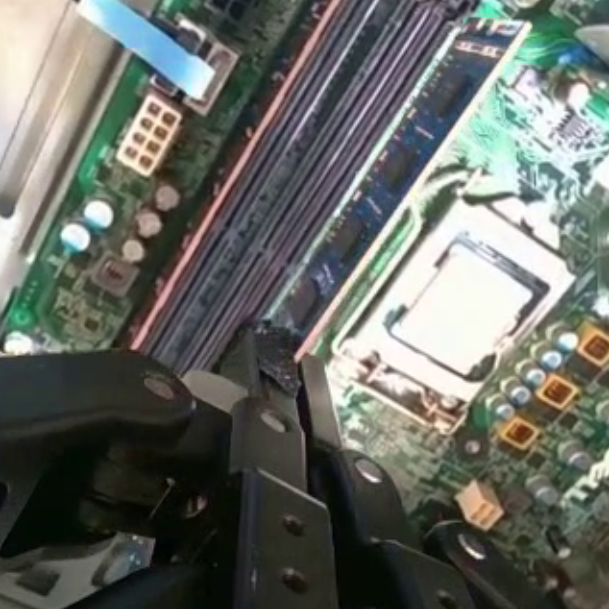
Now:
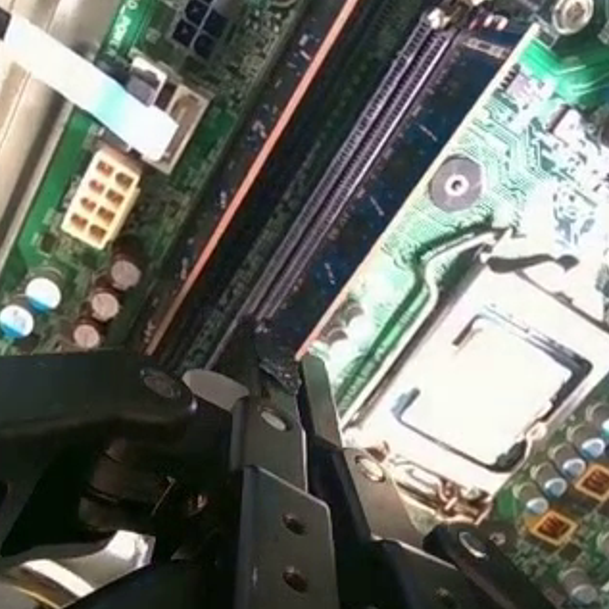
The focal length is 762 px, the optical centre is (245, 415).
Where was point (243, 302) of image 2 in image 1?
[259, 227]
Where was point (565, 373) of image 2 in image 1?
[527, 294]
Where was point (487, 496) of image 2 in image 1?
[463, 404]
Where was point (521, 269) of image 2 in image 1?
[490, 203]
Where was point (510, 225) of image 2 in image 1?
[480, 166]
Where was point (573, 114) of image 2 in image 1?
[530, 73]
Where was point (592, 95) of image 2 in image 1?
[546, 57]
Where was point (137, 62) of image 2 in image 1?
[182, 23]
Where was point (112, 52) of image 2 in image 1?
[161, 16]
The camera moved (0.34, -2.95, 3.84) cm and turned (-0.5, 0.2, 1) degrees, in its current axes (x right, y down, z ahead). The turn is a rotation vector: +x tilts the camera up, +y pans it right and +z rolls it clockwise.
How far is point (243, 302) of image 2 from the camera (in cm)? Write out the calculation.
In image 1: (259, 227)
Lens distortion: small
Without the rotation = (259, 227) rotated by (0.5, -0.2, -1) degrees = (253, 220)
Shift in y = 220 − 302 = -82 px
Pixels from centre = 220 − 415 = -195 px
Depth = (focal length × move down − pixels from centre × move ahead) / shift = (762 × (-2.95) − (-195) × 3.84) / (-82) = (-2247.9 − (-748.8)) / (-82) = -1499.1 / (-82) = 18.3 cm
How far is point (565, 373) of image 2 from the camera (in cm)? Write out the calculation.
In image 1: (527, 294)
Lens distortion: small
Without the rotation = (527, 294) rotated by (0.5, -0.2, -1) degrees = (522, 282)
Shift in y = 282 − 373 = -91 px
Pixels from centre = 282 − 415 = -133 px
Depth = (focal length × move down − pixels from centre × move ahead) / shift = (762 × (-2.95) − (-133) × 3.84) / (-91) = (-2247.9 − (-510.72)) / (-91) = -1737.18 / (-91) = 19.1 cm
